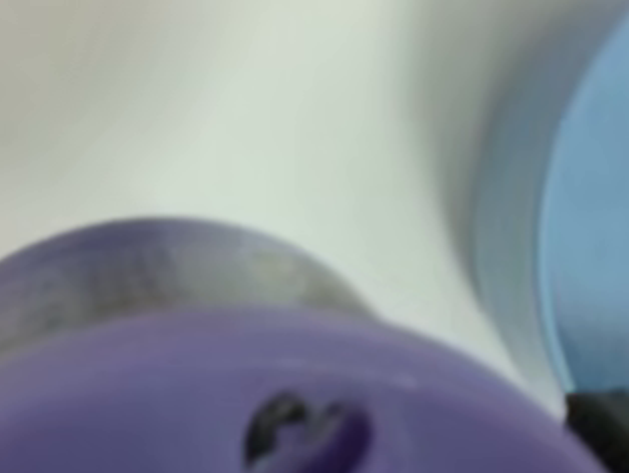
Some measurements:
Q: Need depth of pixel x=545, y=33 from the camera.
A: It's roughly 25.0 centimetres from the lens.
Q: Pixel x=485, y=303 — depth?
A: I'd estimate 25.4 centimetres.
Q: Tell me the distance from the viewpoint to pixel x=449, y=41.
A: It's about 24.7 centimetres away.
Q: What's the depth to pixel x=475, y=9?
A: Its depth is about 24.7 centimetres.
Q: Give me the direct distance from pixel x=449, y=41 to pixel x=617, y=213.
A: Around 5.3 centimetres, point to point.
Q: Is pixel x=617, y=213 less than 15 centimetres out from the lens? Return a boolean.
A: false
